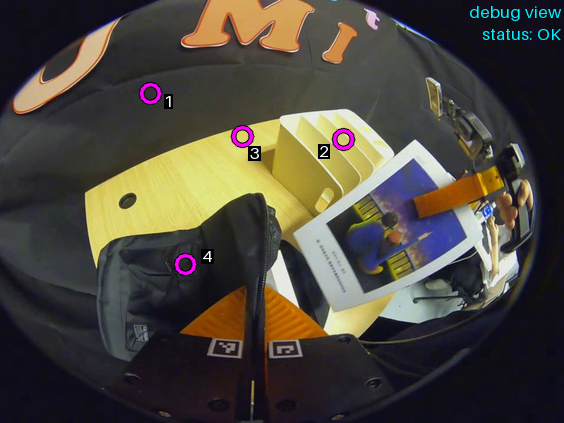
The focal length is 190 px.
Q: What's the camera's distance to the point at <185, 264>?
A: roughly 28.2 cm
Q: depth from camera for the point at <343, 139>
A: roughly 47.7 cm
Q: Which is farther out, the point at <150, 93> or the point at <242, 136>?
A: the point at <242, 136>
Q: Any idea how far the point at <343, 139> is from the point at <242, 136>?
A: roughly 37.3 cm
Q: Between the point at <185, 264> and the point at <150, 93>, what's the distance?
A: roughly 47.5 cm
